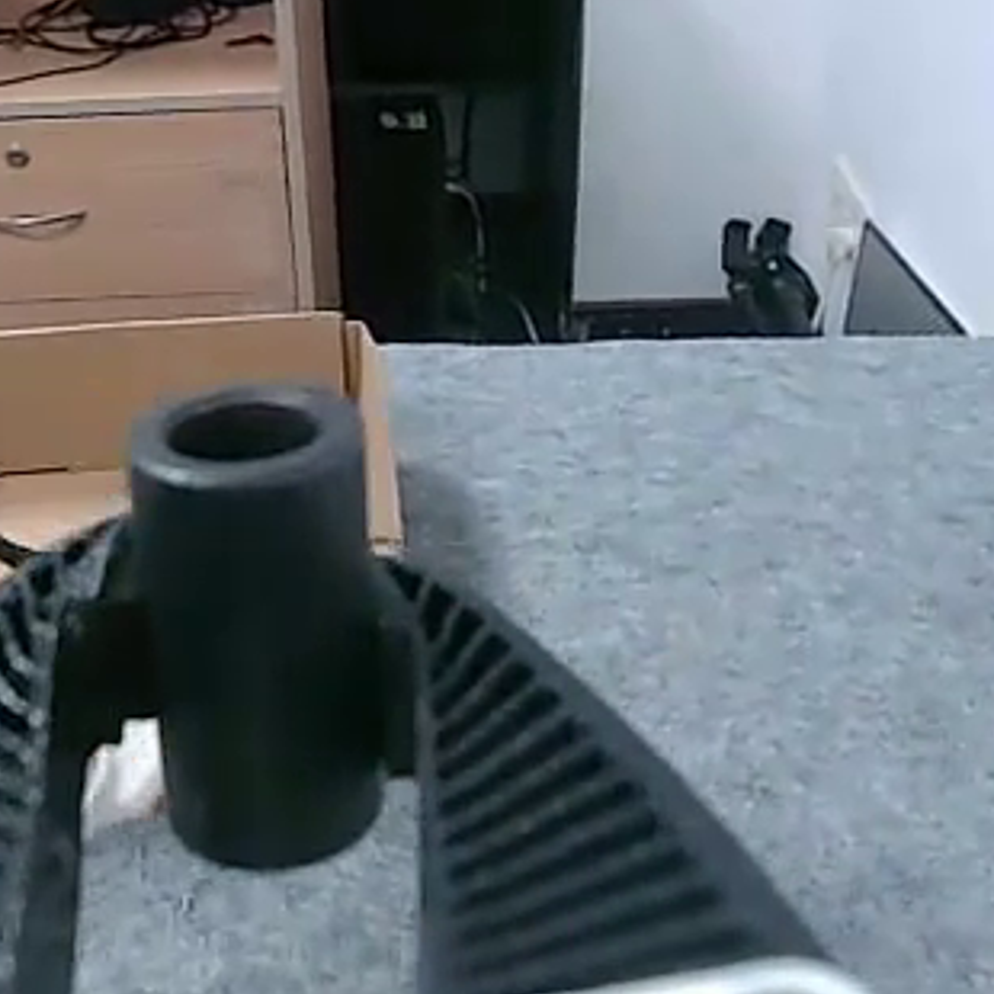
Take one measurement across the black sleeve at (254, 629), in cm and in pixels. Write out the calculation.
Actual size ≈ 2.1 cm
Endpoints: (151, 648), (394, 604)
Apparent size = √((394 - 151)² + (648 - 604)²) = 247 px
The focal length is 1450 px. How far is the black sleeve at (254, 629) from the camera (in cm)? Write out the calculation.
Depth = focal length · actual size / apparent size = 1450 · 2.1 / 247 = 12.3 cm
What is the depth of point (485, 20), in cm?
155.1
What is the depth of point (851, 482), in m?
0.534
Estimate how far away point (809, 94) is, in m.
1.593
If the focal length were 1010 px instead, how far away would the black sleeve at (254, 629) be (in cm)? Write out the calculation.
Depth = focal length · actual size / apparent size = 1010 · 2.1 / 247 = 8.6 cm
